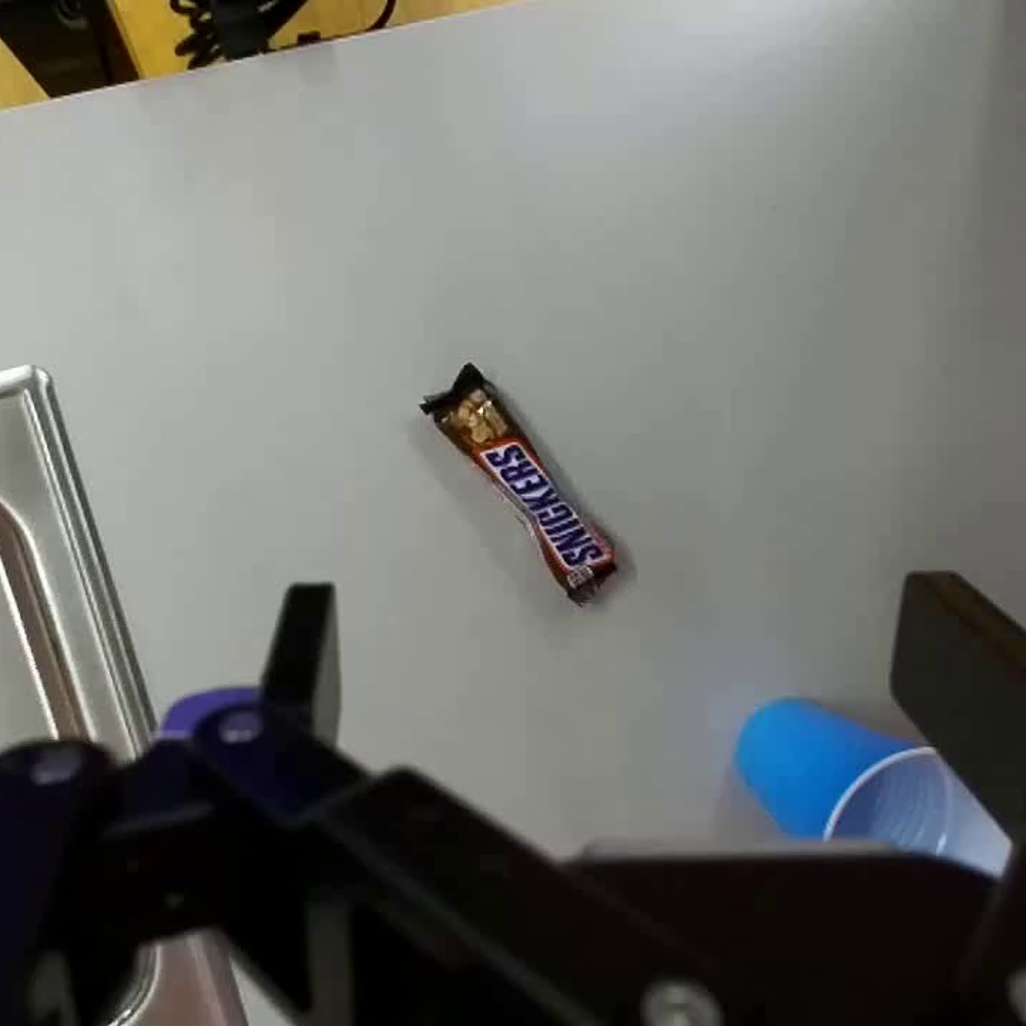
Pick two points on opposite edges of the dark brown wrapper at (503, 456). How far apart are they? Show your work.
True span ~ 12.1 cm
Edges: (450, 389), (603, 581)
Span in the image = sqrt((603 - 450)**2 + (581 - 389)**2) = 246 px
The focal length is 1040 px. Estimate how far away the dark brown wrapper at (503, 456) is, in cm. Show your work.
Distance = focal length * true span / span in the image = 1040 * 12.1 / 246 = 51.2 cm
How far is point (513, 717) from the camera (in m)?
0.541
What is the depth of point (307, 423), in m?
0.503
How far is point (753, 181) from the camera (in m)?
0.519
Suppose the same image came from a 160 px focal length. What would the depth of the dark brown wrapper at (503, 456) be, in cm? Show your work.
Distance = focal length * true span / span in the image = 160 * 12.1 / 246 = 7.9 cm
